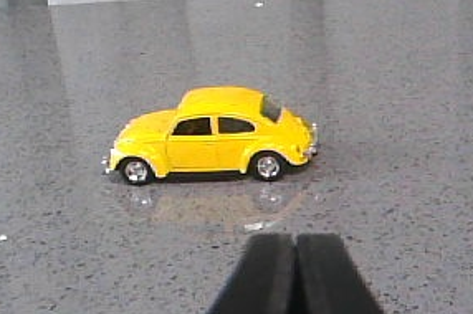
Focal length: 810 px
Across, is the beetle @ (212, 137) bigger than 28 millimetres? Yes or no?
Yes.

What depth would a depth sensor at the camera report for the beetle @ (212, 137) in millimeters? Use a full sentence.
Along the camera's viewing axis, the beetle @ (212, 137) is 411 millimetres out.

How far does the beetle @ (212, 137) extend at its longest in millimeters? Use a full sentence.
Taking its longest dimension, the beetle @ (212, 137) measures about 102 millimetres.

